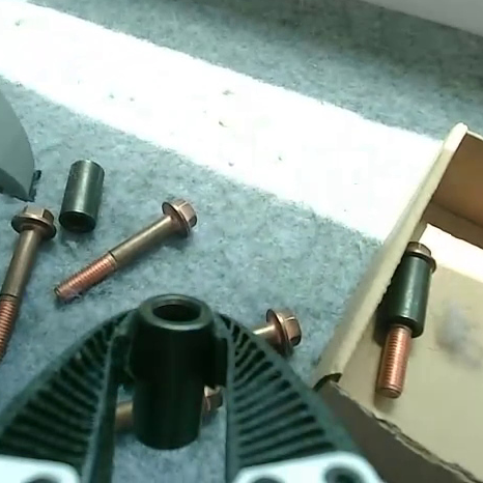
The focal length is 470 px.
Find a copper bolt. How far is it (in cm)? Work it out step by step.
Location: (34, 223)
Opposite edges: (0, 362), (38, 208)
Span in pixels = √((38 - 0)² + (362 - 208)²) = 159 px
True span ≈ 7.0 cm
Distance from the camera = focal length · true span / span in pixels = 470 · 7.0 / 159 = 20.7 cm
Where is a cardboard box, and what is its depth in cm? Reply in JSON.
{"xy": [449, 430], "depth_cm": 18.9}
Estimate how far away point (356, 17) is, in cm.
37.9
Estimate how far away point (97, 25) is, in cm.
34.0
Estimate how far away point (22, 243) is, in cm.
21.3
